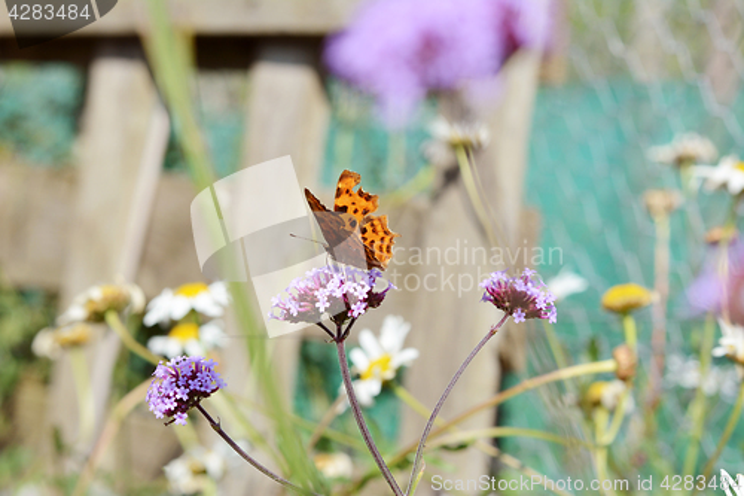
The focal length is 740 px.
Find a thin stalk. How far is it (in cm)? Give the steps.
Location: (496, 402)
Endpoints: (347, 492), (612, 361)
Size in pixels = sqrt((612 - 347)^2 + (492 - 361)^2) = 296 px
True size ≈ 14.7 cm
Depth = focal length * true size / size in pixels = 740 * 14.7 / 296 = 36.8 cm
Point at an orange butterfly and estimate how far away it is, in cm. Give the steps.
Location: (354, 225)
Endpoints: (338, 179), (380, 268)
Size in pixels = sqrt((380 - 338)^2 + (268 - 179)^2) = 98 px
True size ≈ 3.5 cm
Depth = focal length * true size / size in pixels = 740 * 3.5 / 98 = 26.4 cm
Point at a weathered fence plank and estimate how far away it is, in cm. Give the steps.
Location: (110, 206)
Endpoints: (81, 447), (134, 57)
Size in pixels = sqrt((134 - 81)^2 + (447 - 57)^2) = 394 px
True size ≈ 39.8 cm
Depth = focal length * true size / size in pixels = 740 * 39.8 / 394 = 74.8 cm
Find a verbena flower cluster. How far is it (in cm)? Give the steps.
Location: (329, 295)
Endpoints: (271, 306), (390, 283)
Size in pixels = sqrt((390 - 271)^2 + (306 - 283)^2) = 121 px
True size ≈ 4.0 cm
Depth = focal length * true size / size in pixels = 740 * 4.0 / 121 = 24.5 cm
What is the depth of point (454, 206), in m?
0.616
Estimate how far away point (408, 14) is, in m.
0.807
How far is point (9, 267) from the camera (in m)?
0.840
